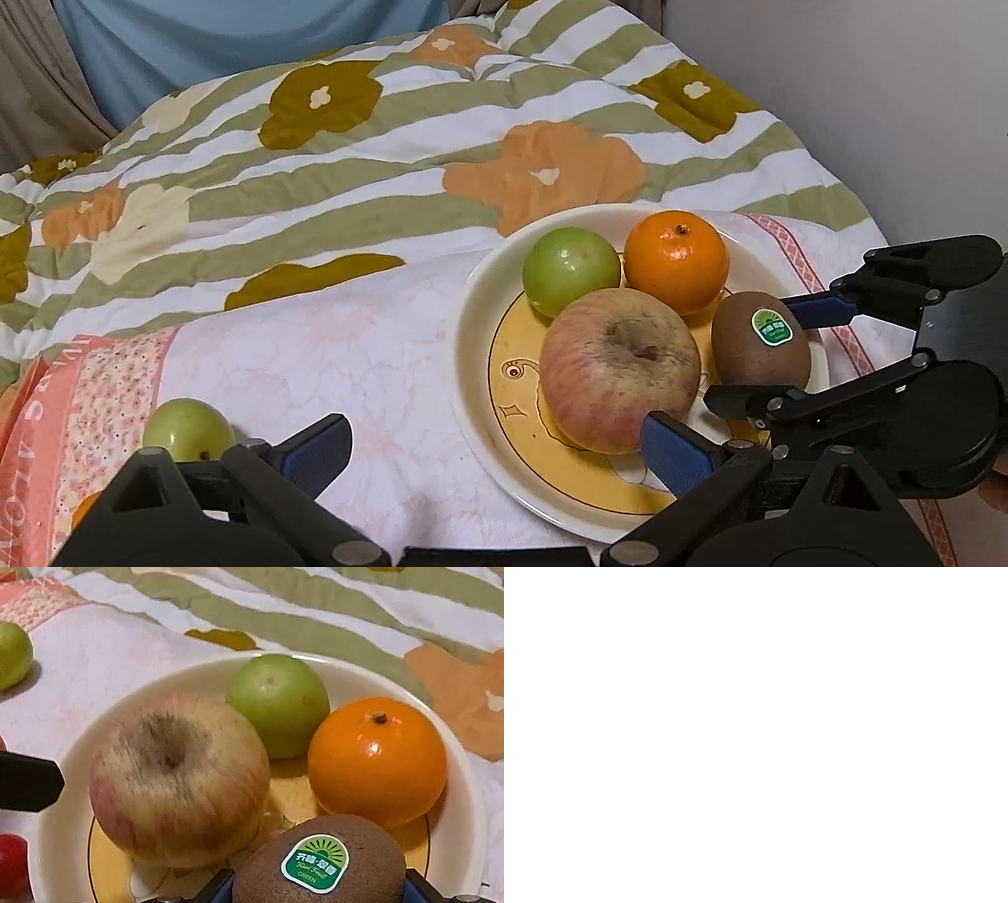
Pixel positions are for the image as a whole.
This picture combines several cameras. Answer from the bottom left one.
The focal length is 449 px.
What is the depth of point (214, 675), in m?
0.249
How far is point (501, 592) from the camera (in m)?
0.661
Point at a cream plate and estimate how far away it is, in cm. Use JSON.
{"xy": [464, 813], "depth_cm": 18.7}
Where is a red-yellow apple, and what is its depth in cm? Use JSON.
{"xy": [180, 777], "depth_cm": 15.3}
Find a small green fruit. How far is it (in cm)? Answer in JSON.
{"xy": [6, 652], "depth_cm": 26.4}
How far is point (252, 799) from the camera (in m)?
0.165
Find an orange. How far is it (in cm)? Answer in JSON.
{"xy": [377, 758], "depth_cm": 18.1}
